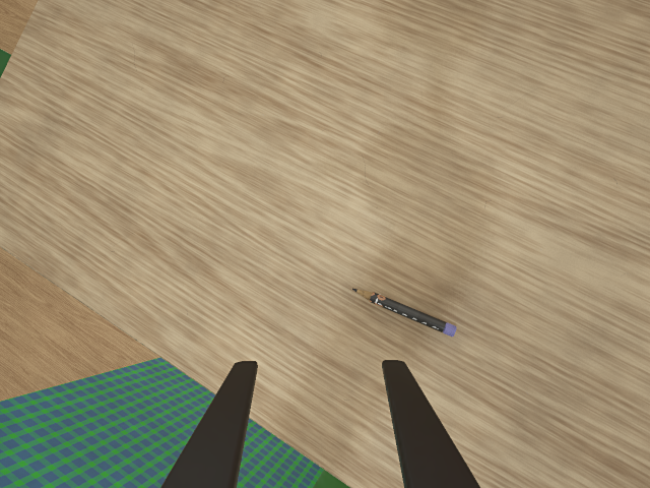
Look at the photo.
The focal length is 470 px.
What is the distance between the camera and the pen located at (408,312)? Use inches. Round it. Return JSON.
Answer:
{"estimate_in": 16}
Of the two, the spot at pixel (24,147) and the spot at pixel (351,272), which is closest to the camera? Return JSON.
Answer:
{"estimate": "spot at pixel (351,272)"}
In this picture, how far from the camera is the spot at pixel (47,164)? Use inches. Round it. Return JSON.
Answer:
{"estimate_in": 20}
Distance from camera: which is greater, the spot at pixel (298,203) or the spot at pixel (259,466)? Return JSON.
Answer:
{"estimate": "spot at pixel (259,466)"}
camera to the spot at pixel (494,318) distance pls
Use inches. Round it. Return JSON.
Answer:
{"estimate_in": 16}
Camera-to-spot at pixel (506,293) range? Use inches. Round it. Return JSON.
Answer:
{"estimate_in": 16}
